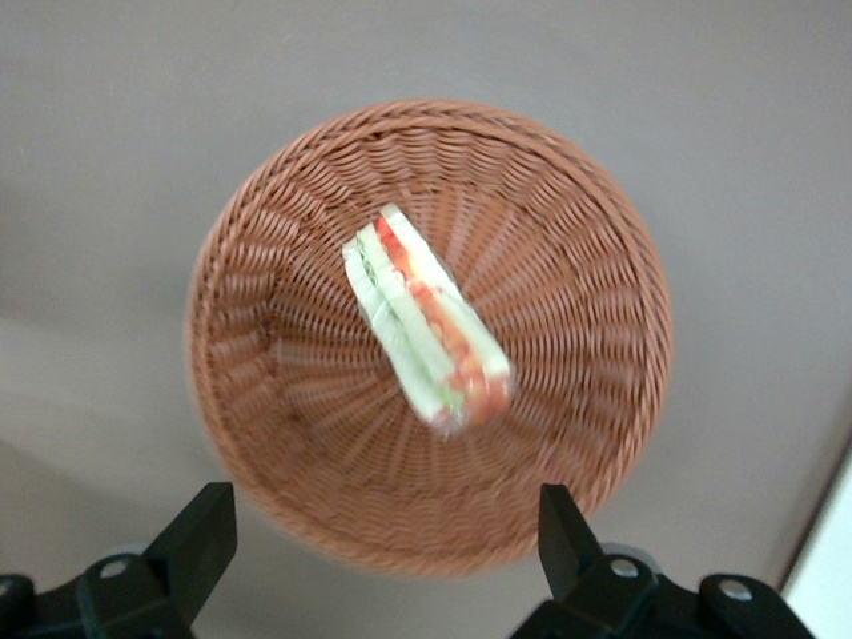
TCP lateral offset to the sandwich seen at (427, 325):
right 1.2 cm
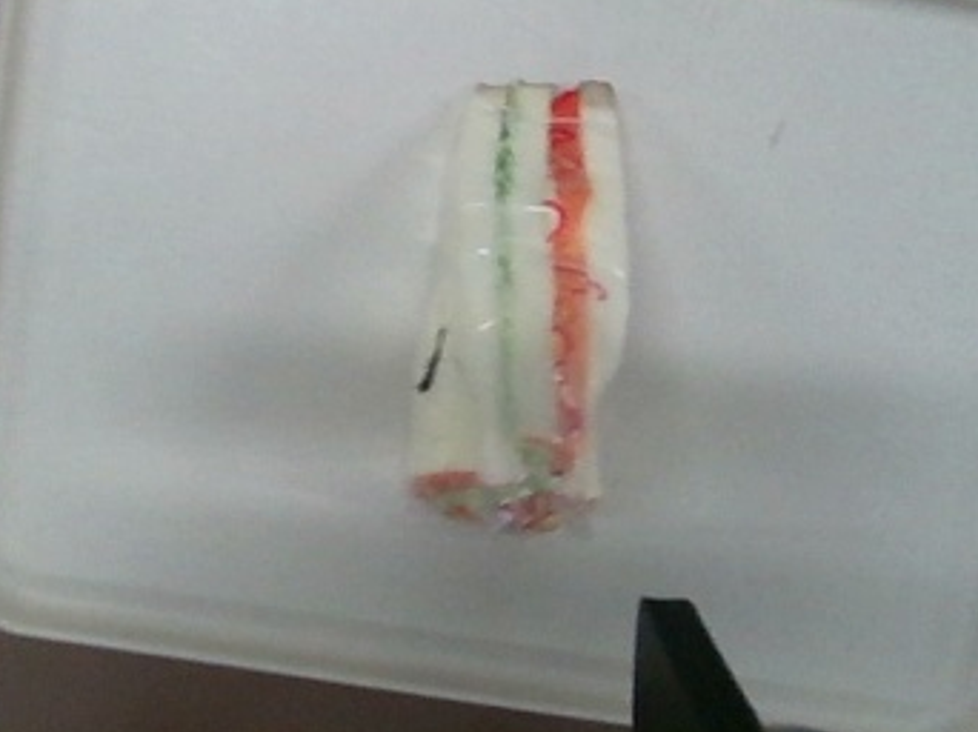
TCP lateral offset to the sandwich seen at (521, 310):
right 5.1 cm
